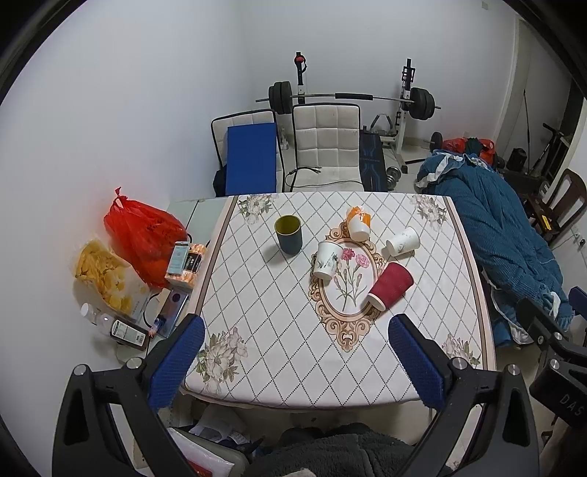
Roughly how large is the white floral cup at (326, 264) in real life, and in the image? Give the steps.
Actual size ≈ 10.3 cm
Opposite edges: (323, 279), (332, 241)
Size in the image = √((332 - 323)² + (279 - 241)²) = 39 px
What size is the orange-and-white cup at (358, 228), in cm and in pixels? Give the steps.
Actual size ≈ 10.3 cm
Opposite edges: (358, 207), (358, 241)
Size in the image = 241 - 207 = 34 px
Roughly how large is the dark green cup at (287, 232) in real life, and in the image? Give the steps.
Actual size ≈ 11.7 cm
Opposite edges: (286, 215), (290, 255)
Size in the image = √((290 - 286)² + (255 - 215)²) = 40 px
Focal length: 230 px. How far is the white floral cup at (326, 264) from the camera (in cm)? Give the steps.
Distance from the camera = focal length × actual size / size in the image = 230 × 10.3 / 39 = 60.7 cm
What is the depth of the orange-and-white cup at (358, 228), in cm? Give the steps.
Distance from the camera = focal length × actual size / size in the image = 230 × 10.3 / 34 = 69.7 cm
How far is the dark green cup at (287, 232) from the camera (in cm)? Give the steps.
Distance from the camera = focal length × actual size / size in the image = 230 × 11.7 / 40 = 67.3 cm
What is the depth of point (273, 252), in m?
0.68
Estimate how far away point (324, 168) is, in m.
1.37
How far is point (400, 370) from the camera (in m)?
0.45
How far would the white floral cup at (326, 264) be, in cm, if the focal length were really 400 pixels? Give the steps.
Distance from the camera = focal length × actual size / size in the image = 400 × 10.3 / 39 = 105.6 cm
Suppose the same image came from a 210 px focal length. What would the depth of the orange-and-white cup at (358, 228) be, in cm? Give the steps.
Distance from the camera = focal length × actual size / size in the image = 210 × 10.3 / 34 = 63.6 cm
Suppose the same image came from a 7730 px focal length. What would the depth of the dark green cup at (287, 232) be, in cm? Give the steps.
Distance from the camera = focal length × actual size / size in the image = 7730 × 11.7 / 40 = 2261.0 cm
